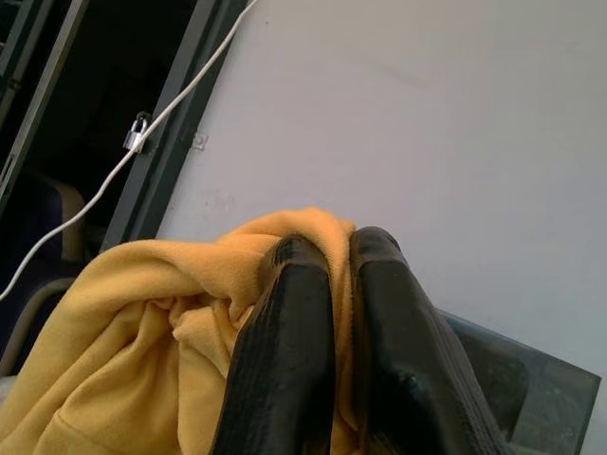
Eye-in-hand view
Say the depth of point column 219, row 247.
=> 96 mm.
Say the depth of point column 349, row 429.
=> 73 mm.
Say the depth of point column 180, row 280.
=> 97 mm.
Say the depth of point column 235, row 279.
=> 90 mm.
